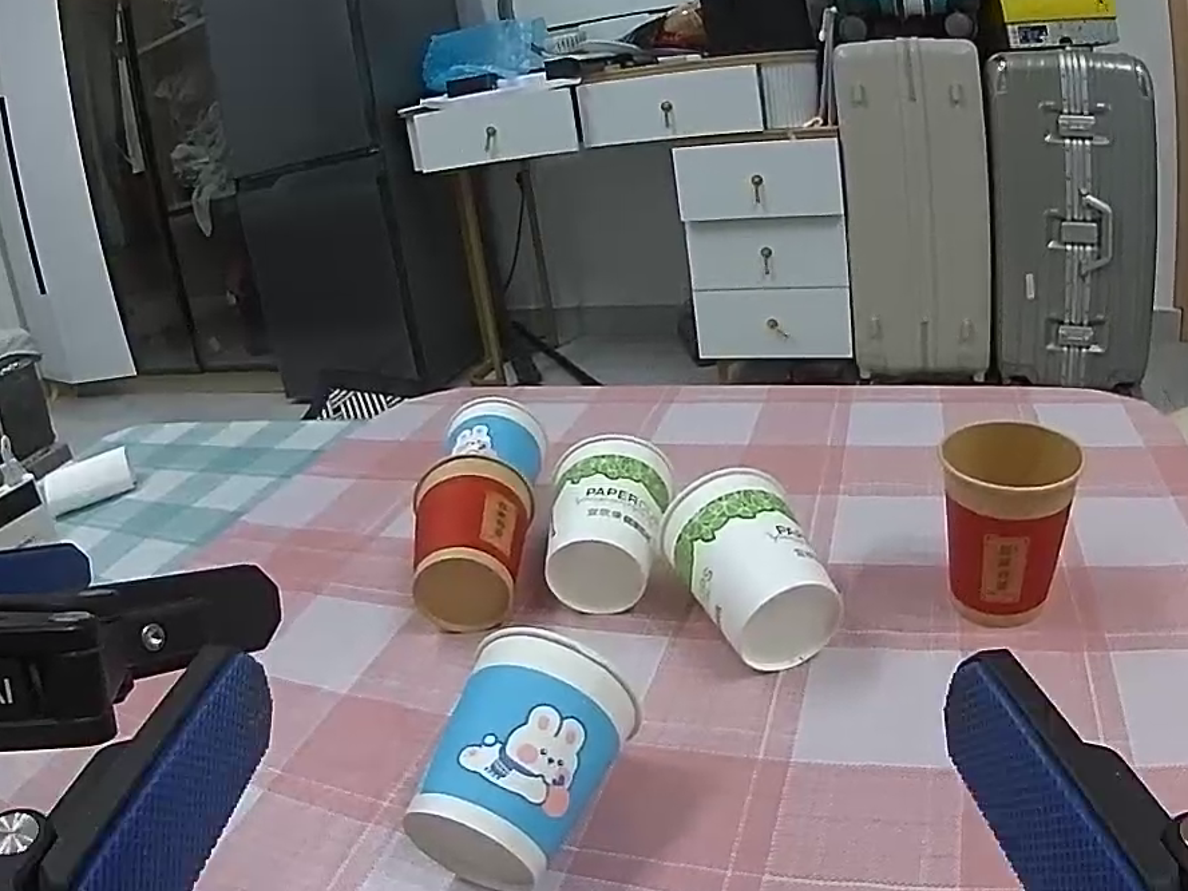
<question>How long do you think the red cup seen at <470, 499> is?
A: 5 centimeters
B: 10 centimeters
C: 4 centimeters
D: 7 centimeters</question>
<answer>B</answer>
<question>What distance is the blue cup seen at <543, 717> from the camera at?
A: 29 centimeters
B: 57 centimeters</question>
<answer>A</answer>
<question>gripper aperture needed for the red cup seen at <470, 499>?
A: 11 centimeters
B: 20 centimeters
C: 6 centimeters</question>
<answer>C</answer>
